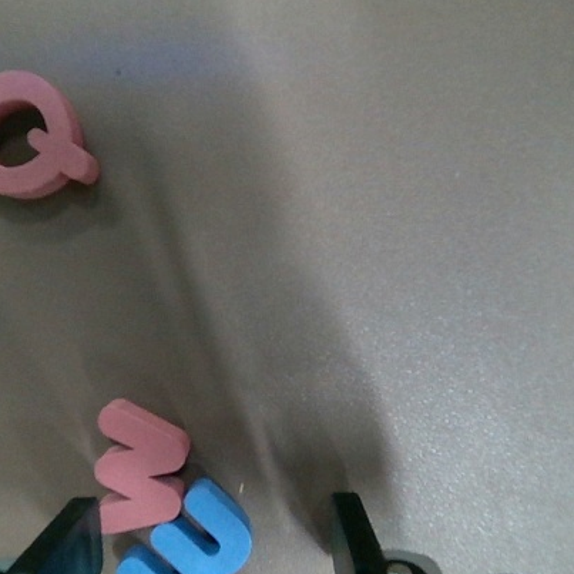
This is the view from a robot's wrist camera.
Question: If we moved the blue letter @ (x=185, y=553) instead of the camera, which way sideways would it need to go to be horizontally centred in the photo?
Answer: right

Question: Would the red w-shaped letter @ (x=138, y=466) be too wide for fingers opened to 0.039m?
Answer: Nope.

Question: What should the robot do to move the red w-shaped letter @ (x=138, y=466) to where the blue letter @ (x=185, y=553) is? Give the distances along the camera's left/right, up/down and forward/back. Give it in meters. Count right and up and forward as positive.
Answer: +0.013, -0.024, +0.000

